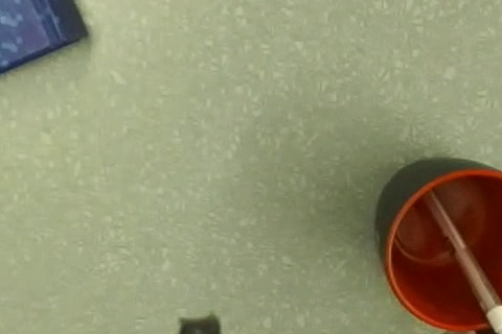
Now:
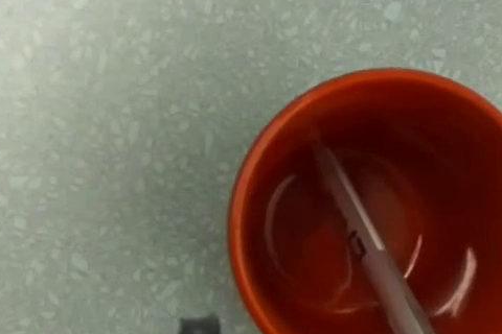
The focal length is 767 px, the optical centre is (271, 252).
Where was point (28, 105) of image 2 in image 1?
[240, 179]
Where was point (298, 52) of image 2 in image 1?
[394, 112]
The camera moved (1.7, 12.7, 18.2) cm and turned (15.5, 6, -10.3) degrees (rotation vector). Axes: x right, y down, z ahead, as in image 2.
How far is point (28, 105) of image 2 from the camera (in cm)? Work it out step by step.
In image 1: (240, 179)
Lens distortion: small
Without the rotation = (240, 179) rotated by (-15.5, -6, 10.3) degrees = (153, 376)
Disparity in y = 376 - 105 = 271 px
Pixels from centre = 376 - 252 = 124 px
Depth = (focal length * move down - pixels from centre * move ahead) / disparity = (767 * 12.7 - 124 * 18.2) / 271 = (9740.9 - 2256.8) / 271 = 7484.1 / 271 = 27.6 cm
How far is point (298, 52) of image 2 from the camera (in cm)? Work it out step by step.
In image 1: (394, 112)
Lens distortion: small
Without the rotation = (394, 112) rotated by (-15.5, -6, 10.3) degrees = (316, 337)
Disparity in y = 337 - 52 = 285 px
Pixels from centre = 337 - 252 = 85 px
Depth = (focal length * move down - pixels from centre * move ahead) / disparity = (767 * 12.7 - 85 * 18.2) / 285 = (9740.9 - 1547) / 285 = 8193.9 / 285 = 28.8 cm
